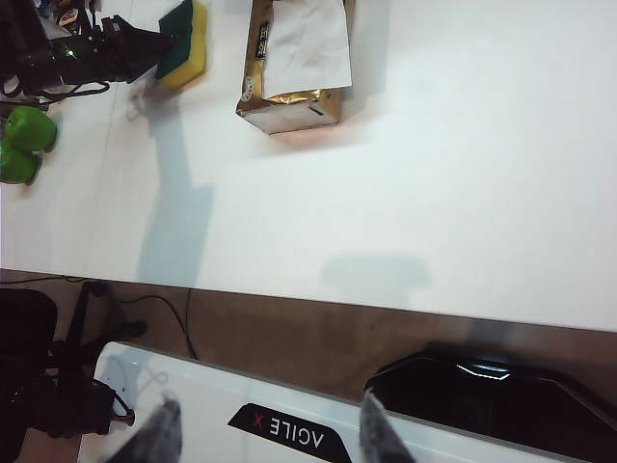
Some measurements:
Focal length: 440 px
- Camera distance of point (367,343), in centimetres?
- 120.3 cm from the camera.
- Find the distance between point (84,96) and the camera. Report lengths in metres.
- About 0.794 m from the camera.
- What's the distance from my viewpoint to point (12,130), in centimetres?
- 78.7 cm or so.
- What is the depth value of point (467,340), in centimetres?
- 105.3 cm or so.
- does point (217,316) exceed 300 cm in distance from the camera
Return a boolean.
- False
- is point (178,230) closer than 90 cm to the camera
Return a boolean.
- True
